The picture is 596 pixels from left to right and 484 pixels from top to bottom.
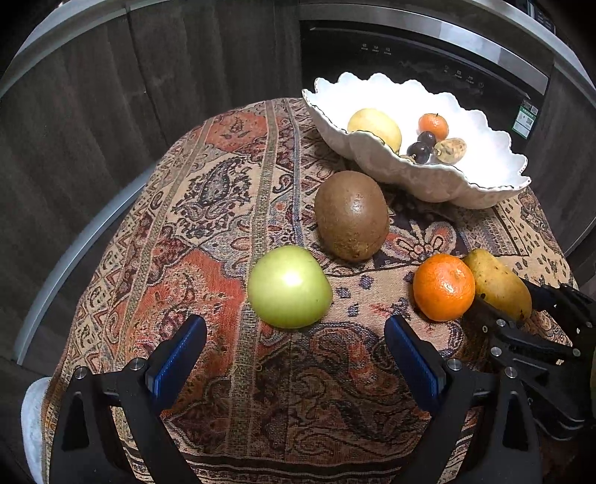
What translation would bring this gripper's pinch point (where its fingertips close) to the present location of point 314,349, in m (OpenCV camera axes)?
(0.012, 0.024, 0.002)

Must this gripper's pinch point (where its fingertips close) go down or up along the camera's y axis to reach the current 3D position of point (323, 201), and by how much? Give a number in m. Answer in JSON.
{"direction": "up", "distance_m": 0.068}

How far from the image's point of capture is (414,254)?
168 millimetres

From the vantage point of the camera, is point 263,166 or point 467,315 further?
point 263,166

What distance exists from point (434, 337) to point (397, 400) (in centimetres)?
5.1

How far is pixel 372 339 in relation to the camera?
13.3cm

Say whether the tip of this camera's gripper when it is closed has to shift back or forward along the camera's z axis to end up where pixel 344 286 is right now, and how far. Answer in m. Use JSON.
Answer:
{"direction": "forward", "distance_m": 0.025}

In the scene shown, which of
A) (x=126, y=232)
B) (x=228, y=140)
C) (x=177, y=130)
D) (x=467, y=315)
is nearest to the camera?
(x=467, y=315)

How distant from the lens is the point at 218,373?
12.4cm

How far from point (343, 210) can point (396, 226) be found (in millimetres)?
76

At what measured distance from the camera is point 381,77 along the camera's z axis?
0.884 ft

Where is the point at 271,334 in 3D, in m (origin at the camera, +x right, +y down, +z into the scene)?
(-0.015, 0.052, 0.138)

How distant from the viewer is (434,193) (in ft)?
0.507

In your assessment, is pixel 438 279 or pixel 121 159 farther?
pixel 121 159

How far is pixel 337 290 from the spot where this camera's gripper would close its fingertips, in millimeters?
38

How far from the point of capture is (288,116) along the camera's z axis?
0.313m

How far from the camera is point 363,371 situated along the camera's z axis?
0.122 meters

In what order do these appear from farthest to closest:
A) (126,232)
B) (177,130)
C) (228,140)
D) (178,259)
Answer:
(177,130) > (228,140) > (126,232) > (178,259)

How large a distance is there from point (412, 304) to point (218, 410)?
0.147 m

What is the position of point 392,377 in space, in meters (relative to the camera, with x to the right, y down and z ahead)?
(0.060, 0.077, 0.117)

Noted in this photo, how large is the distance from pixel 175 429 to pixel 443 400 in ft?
0.484

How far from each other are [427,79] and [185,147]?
49.8 cm

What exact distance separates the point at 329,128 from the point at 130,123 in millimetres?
341

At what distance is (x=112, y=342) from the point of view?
129 mm

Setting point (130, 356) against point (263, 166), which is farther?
point (263, 166)

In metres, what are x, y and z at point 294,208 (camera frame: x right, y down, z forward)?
(-0.001, -0.038, 0.198)

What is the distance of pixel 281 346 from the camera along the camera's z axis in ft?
0.439
